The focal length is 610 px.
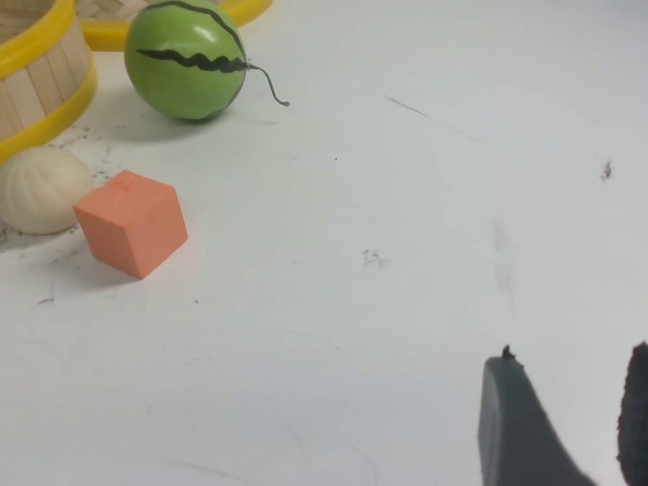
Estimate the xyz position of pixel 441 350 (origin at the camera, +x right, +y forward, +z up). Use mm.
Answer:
(51, 267, -47)

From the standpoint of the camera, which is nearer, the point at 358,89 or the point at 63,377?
the point at 63,377

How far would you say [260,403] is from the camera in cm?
25.3

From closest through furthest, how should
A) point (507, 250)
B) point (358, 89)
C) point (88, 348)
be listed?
point (88, 348), point (507, 250), point (358, 89)

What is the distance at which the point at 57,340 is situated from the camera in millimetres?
284

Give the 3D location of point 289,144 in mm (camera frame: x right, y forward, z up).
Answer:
(-22, 394, 63)

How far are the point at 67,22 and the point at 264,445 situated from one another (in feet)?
1.039

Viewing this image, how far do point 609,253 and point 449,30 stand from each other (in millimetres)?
269

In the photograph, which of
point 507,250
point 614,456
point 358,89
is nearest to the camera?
point 614,456

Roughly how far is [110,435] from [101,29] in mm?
366

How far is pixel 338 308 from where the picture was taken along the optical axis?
28.8 cm

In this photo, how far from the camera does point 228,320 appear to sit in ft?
0.940

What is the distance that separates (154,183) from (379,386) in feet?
0.499

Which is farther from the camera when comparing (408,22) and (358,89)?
(408,22)

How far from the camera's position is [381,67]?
462 mm

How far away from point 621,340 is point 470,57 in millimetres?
274

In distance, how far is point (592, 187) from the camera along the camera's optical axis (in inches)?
13.49

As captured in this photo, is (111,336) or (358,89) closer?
(111,336)

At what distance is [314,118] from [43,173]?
17.4cm

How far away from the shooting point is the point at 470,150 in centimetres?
37.7

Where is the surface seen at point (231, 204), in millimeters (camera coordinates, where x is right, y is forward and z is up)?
(-53, 351, 22)

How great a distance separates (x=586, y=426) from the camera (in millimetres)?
236

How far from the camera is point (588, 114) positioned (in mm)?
398
